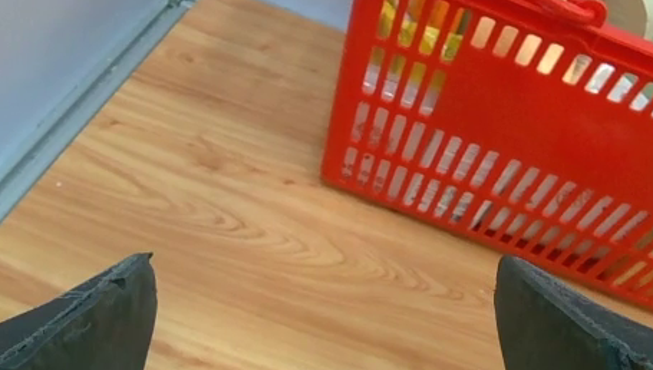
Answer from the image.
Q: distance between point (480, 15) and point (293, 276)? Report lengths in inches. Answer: Roughly 9.1 in.
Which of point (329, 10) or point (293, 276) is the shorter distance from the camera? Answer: Point (293, 276).
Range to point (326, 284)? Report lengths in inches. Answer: Roughly 18.7 in.
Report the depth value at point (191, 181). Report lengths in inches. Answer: Roughly 20.2 in.
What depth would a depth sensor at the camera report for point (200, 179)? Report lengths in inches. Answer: Roughly 20.3 in.
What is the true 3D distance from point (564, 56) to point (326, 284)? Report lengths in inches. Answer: Roughly 9.2 in.
